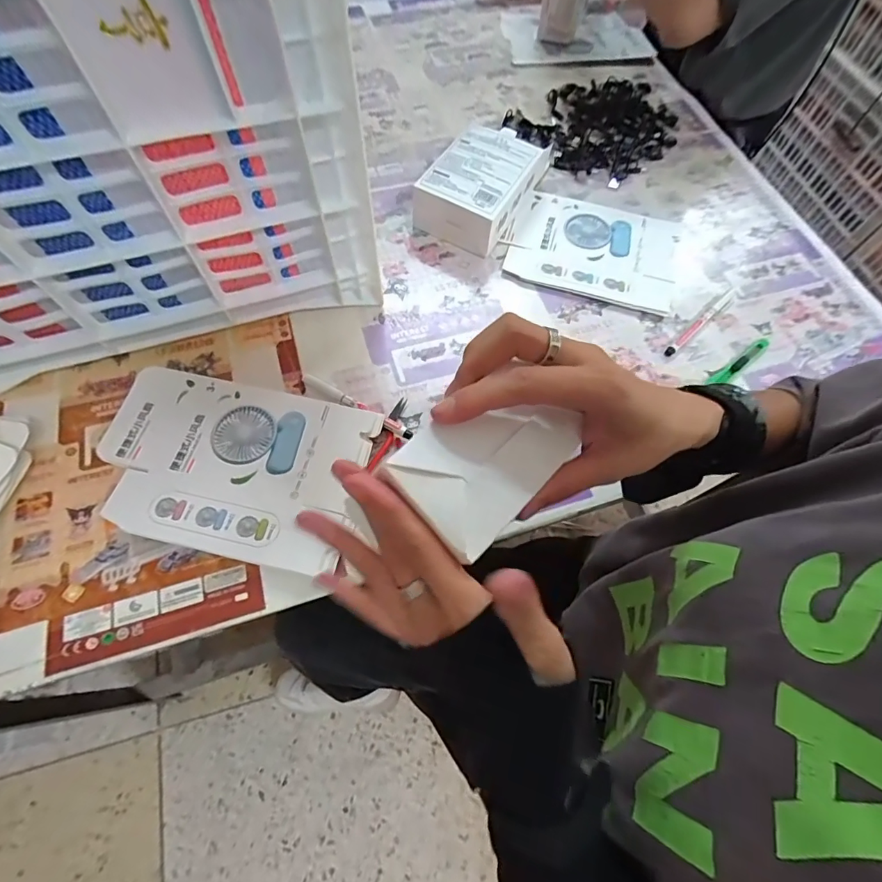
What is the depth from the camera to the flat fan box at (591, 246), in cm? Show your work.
Edges: (512, 231), (675, 271)
Real size across the view ≈ 22.5 cm
Size in pixels = √((675 - 512)² + (271 - 231)²) = 168 px
Focal length ≈ 450 px
Distance = focal length · real size / size in pixels = 450 · 22.5 / 168 = 60.3 cm
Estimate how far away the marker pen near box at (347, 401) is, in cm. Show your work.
Edges: (302, 380), (413, 436)
Real size across the view ≈ 13.2 cm
Size in pixels = √((413 - 302)² + (436 - 380)²) = 124 px
Distance = focal length · real size / size in pixels = 450 · 13.2 / 124 = 47.9 cm
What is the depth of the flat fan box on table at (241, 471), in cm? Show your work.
Edges: (98, 444), (346, 500)
Real size across the view ≈ 24.8 cm
Size in pixels = √((346 - 98)² + (500 - 444)²) = 254 px
Distance = focal length · real size / size in pixels = 450 · 24.8 / 254 = 43.9 cm
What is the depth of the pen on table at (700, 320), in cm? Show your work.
Edges: (663, 356), (734, 289)
Real size across the view ≈ 11.8 cm
Size in pixels = √((734 - 663)² + (356 - 289)²) = 98 px
Distance = focal length · real size / size in pixels = 450 · 11.8 / 98 = 54.2 cm
